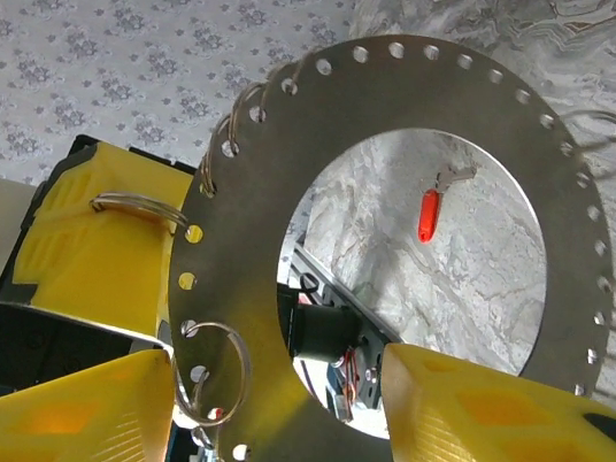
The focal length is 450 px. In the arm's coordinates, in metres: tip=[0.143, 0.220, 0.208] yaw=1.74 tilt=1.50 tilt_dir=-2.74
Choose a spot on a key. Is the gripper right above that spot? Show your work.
Key: at (428, 216)
Where the gripper would land: right of the image
Offset right in the image ≈ -0.137 m
Offset up in the image ≈ 0.251 m
Image right, in the arm's axes = (cos(yaw), sin(yaw)) = (cos(1.74), sin(1.74)) = (-0.168, 0.986)
Image up, in the arm's axes = (-sin(yaw), cos(yaw)) = (-0.986, -0.168)
Move = offset right · image right + offset up · image up = -0.137 · (-0.168, 0.986) + 0.251 · (-0.986, -0.168) = (-0.224, -0.177) m
Goal = tip + move = (0.143, 0.220) + (-0.224, -0.177) = (-0.081, 0.043) m
Length of the move = √((-0.224)² + (-0.177)²) = 0.285 m
Lined up (within 0.02 m)? 0.285 ≥ 0.02, so no
